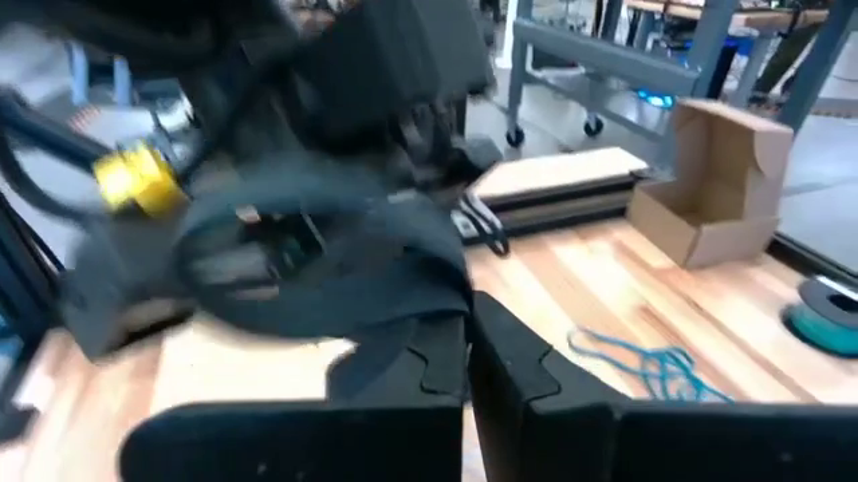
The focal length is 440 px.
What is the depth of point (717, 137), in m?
0.46
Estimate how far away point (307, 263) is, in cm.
12.8
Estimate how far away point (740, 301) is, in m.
0.42
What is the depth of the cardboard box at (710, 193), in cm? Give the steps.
True size ≈ 16.1 cm
Endpoints: (685, 267), (739, 111)
Size in the image = sqrt((739 - 685)^2 + (267 - 111)^2) = 165 px
Depth = focal length * true size / size in the image = 440 * 16.1 / 165 = 42.9 cm
